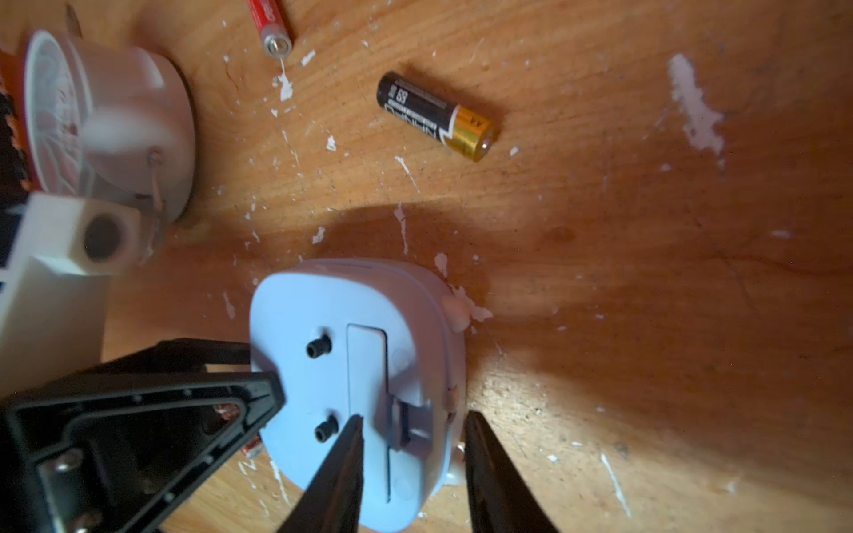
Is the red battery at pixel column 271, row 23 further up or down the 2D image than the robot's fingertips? up
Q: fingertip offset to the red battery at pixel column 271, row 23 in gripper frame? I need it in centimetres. 7.3 centimeters left / 11.9 centimeters up / 11.5 centimeters forward
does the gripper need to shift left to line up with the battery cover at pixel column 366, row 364 yes
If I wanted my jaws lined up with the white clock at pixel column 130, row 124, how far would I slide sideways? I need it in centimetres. 15.8 centimeters left
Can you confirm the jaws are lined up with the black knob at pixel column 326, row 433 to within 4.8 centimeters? yes
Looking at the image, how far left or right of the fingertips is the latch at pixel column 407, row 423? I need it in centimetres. 0.4 centimeters left
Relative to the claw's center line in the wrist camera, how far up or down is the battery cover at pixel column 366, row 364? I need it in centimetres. 1.3 centimeters up
